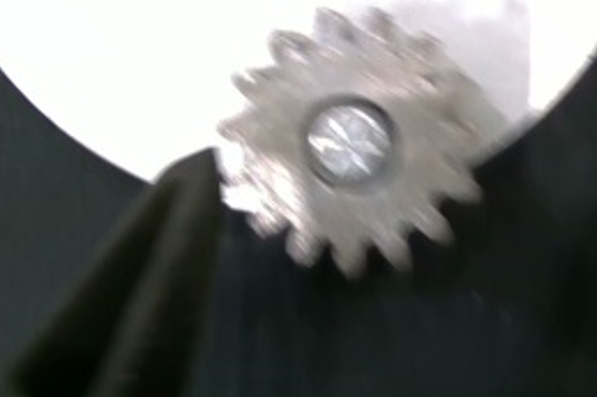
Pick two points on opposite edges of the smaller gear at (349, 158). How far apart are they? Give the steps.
Real size ≈ 4.5 cm
Endpoints: (347, 18), (352, 275)
Apparent size = √((352 - 347)² + (275 - 18)²) = 257 px
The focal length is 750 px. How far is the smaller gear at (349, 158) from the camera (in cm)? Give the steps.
Depth = focal length × real size / apparent size = 750 × 4.5 / 257 = 13.1 cm
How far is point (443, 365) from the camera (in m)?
0.161
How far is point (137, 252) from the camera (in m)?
0.098
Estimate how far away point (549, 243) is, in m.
0.155
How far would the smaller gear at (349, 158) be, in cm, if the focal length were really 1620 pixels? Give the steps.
Depth = focal length × real size / apparent size = 1620 × 4.5 / 257 = 28.4 cm
